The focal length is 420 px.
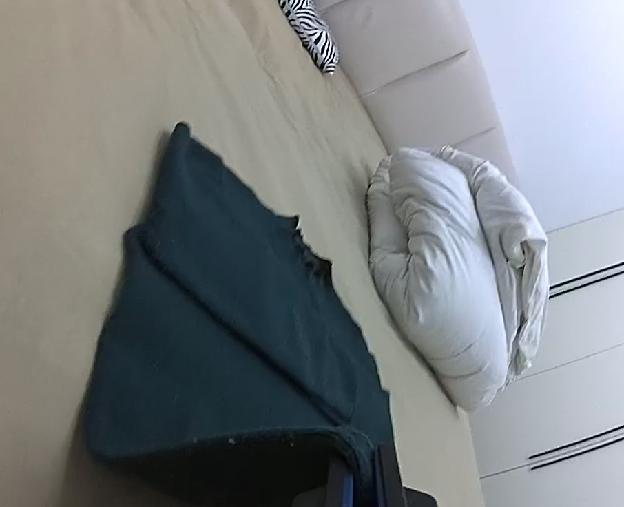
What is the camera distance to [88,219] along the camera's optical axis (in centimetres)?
25.1

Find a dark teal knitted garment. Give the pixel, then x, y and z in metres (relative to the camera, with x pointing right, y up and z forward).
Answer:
(221, 317), at (-0.072, -0.048, 0.328)

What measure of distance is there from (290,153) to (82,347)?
1.796ft

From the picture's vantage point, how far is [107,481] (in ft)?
0.59

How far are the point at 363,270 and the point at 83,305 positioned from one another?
2.222 ft

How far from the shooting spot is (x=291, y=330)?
0.42m

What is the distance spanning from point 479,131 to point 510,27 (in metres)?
0.57

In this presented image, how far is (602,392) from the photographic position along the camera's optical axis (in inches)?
66.59

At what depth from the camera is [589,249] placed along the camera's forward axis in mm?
2256

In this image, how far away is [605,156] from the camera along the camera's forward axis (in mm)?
2063

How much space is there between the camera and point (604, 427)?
5.170ft

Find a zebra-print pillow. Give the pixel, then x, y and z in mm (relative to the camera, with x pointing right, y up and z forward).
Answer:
(297, 7), at (-72, 840, 1254)

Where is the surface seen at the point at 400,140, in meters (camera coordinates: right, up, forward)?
(0.397, 0.540, 1.913)

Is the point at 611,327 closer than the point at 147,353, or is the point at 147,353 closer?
the point at 147,353

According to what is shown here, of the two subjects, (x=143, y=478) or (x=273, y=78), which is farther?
(x=273, y=78)

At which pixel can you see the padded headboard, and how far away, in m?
[414, 7], 1.510 m

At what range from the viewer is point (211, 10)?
0.61 meters

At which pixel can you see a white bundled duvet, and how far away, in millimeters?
[455,282], 824 millimeters

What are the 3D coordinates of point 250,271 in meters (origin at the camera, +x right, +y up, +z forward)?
(-0.058, -0.016, 0.397)

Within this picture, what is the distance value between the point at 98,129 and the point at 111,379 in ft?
0.62
